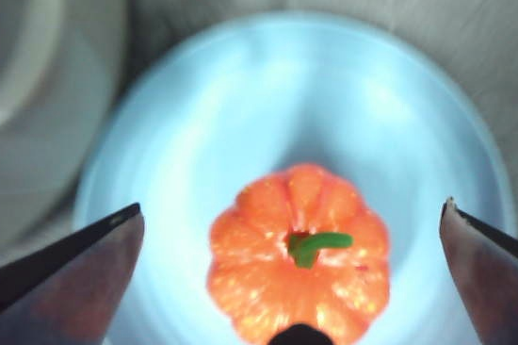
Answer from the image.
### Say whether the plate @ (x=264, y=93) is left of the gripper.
Yes.

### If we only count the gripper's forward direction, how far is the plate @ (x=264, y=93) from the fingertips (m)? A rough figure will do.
0.11

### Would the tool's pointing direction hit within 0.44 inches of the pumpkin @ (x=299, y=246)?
No.

